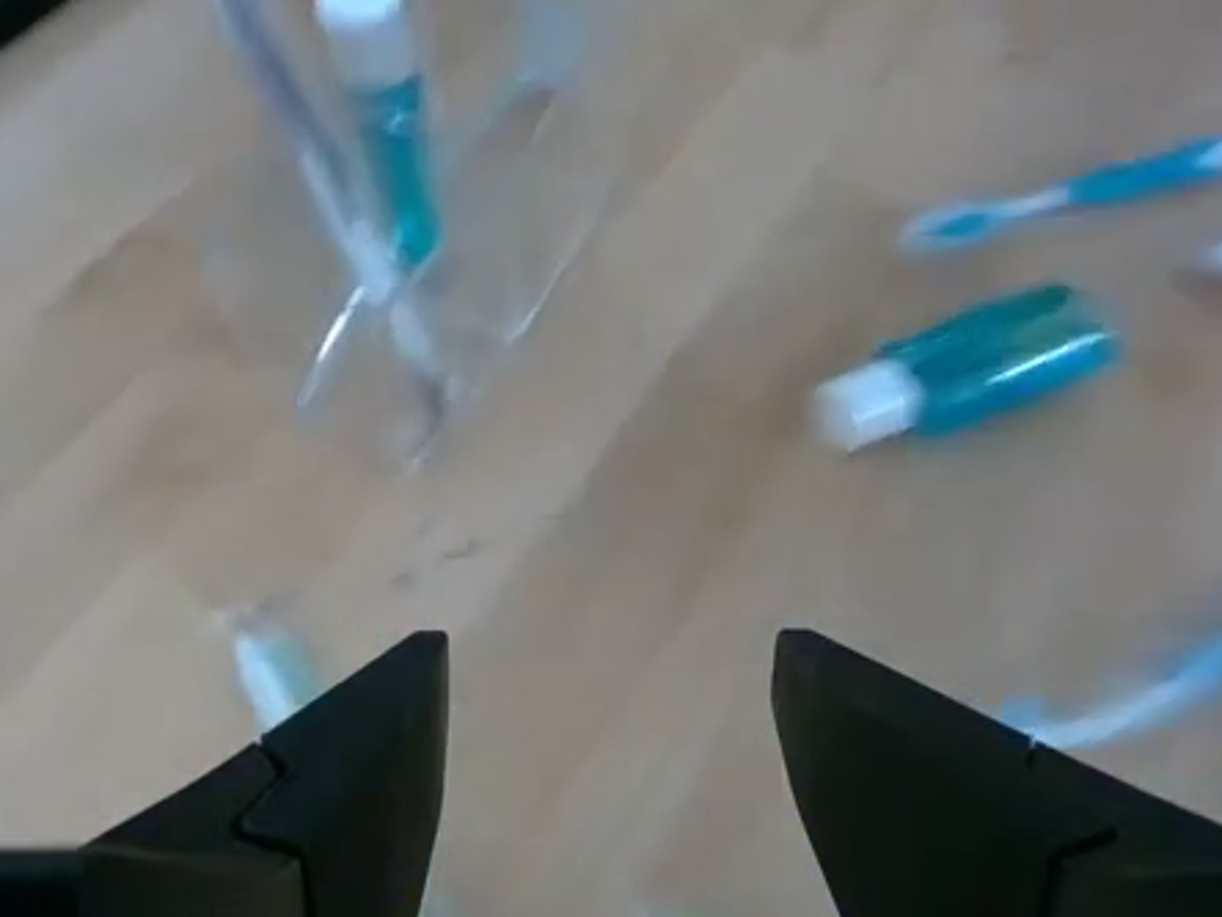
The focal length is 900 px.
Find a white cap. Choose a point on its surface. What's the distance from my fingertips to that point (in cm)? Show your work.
Where the fingertips would meet: pixel (607, 660), depth ≈ 11.0 cm
White cap: pixel (868, 400), depth ≈ 25.8 cm
Forward = object depth − fingertip depth = 25.8 − 11.0 = 14.8 cm
Right of the fingertips ≈ 9.0 cm
Down from the fingertips ≈ -4.9 cm
Distance = √(forward² + right² + down²) = √(14.8² + 9.0² + (-4.9)²) = 18.0 cm
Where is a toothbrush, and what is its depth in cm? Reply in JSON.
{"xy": [1206, 161], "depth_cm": 31.4}
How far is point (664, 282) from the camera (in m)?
0.30
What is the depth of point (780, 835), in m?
0.23
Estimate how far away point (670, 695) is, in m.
0.24
